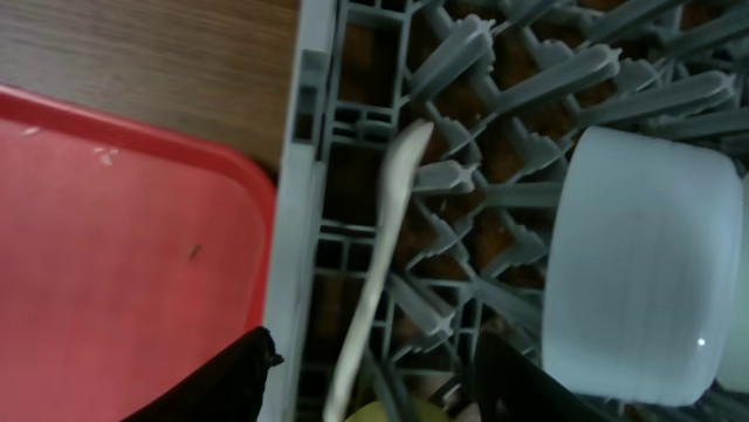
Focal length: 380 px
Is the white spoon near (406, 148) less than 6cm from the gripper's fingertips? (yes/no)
No.
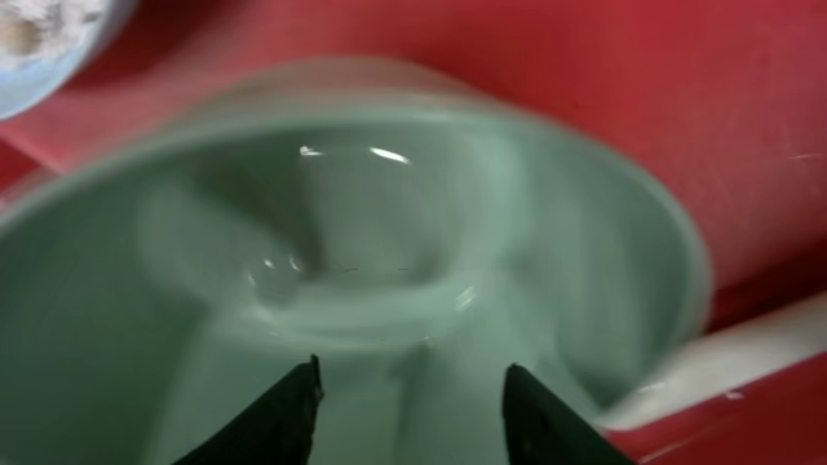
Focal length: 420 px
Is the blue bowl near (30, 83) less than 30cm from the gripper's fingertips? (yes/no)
Yes.
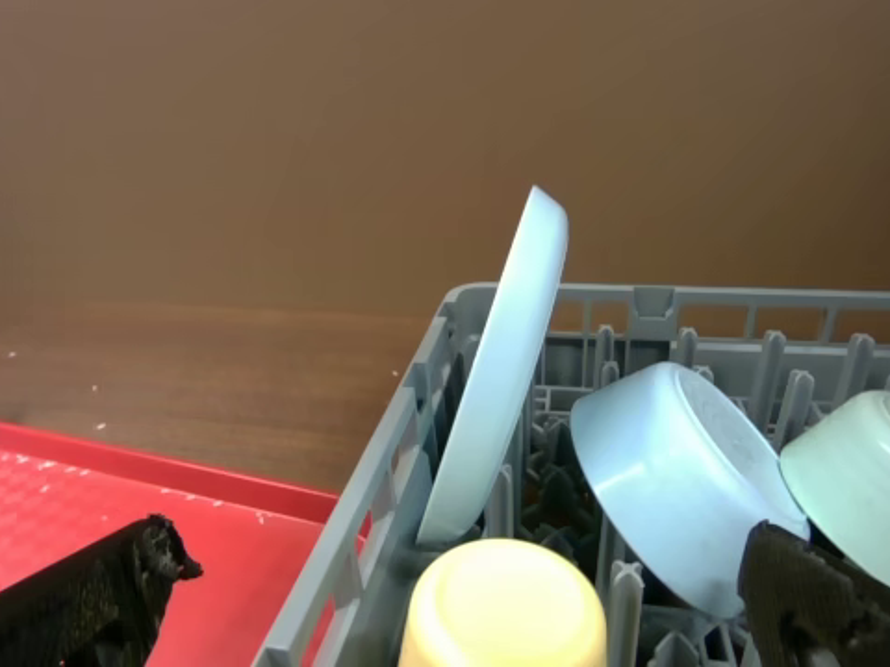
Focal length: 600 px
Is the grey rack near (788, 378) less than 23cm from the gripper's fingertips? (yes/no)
No.
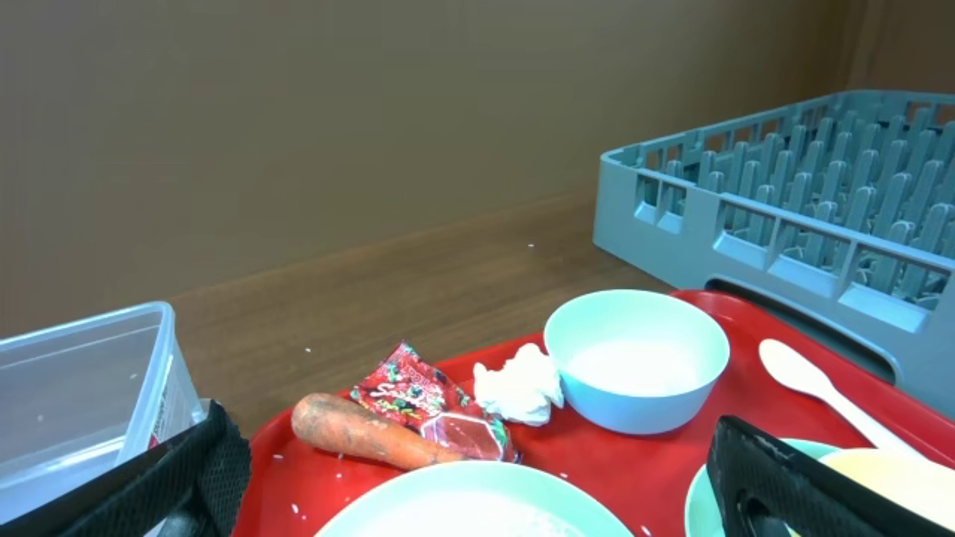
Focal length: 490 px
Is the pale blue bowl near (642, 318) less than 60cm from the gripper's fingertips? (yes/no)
Yes.
